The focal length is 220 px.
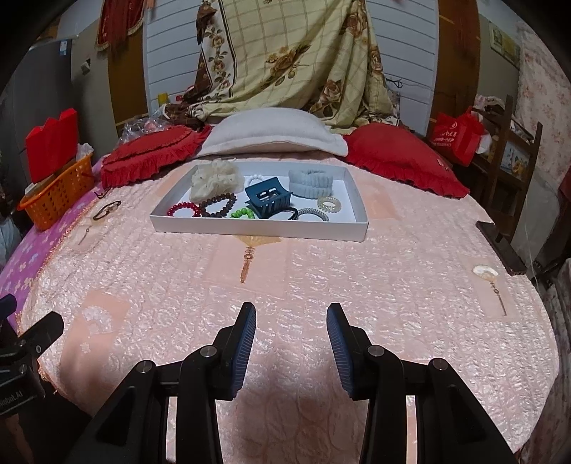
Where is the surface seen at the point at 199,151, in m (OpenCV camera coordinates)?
(-0.234, -0.270, 0.505)

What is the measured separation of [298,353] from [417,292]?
0.167 metres

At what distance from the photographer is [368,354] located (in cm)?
7.4

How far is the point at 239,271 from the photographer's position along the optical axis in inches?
10.41

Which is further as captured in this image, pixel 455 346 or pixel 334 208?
pixel 334 208

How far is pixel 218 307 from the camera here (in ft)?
0.740

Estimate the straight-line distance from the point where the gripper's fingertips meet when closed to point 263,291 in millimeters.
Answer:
119

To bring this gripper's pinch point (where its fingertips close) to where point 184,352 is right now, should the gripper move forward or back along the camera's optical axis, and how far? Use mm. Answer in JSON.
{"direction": "forward", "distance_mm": 55}

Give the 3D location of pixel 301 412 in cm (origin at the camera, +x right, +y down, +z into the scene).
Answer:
(1.1, 13.5, 15.0)

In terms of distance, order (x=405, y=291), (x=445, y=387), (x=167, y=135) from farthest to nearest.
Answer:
(x=167, y=135), (x=405, y=291), (x=445, y=387)

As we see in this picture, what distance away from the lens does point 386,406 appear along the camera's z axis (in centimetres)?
4.9

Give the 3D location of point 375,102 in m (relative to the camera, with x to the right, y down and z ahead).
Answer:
(0.437, -0.747, 0.836)

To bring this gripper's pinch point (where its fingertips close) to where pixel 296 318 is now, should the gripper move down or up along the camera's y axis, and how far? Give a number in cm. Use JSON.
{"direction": "down", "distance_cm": 3.1}

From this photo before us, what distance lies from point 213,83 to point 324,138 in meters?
0.839

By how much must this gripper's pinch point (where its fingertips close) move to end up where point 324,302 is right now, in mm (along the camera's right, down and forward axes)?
(39, 18, 104)

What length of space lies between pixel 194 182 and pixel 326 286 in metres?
0.313

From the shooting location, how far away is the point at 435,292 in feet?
0.781

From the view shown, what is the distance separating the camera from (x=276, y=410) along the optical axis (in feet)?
0.496

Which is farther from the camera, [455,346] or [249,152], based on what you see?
[249,152]

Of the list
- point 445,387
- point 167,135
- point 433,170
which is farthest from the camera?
point 167,135

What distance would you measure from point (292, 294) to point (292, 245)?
81 mm

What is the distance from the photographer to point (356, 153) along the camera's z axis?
52.8 cm

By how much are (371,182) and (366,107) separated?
2.478 feet

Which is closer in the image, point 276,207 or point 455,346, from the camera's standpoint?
point 455,346

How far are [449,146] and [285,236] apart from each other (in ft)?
3.658

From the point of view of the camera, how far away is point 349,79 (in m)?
0.779

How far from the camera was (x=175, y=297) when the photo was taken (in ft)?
0.761
